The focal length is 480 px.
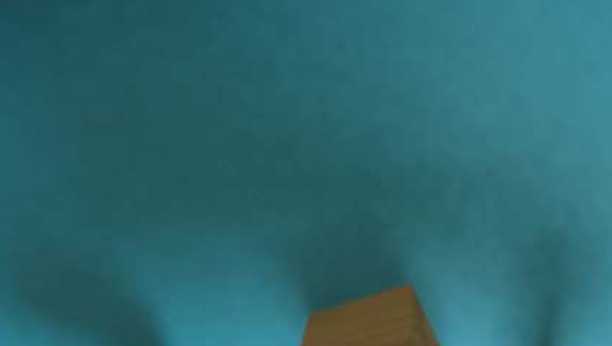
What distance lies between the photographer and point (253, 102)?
97mm

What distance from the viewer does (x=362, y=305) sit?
0.107m

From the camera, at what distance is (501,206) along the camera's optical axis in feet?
0.309

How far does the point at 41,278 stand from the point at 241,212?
50 millimetres

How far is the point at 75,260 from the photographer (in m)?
0.119

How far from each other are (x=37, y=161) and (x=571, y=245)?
11.1 cm

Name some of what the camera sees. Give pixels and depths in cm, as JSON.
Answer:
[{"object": "tray", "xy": [437, 130], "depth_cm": 9.1}]

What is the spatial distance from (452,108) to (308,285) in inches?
2.02

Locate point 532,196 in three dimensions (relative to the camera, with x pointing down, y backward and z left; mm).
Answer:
(5, -92, -47)

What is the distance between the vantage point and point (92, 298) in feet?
0.404

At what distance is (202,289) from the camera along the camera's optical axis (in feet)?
0.383

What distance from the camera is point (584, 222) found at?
3.61 inches

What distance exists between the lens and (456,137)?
0.298 ft

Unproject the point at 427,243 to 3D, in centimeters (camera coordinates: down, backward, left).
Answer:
(1.5, -10.1, -2.6)
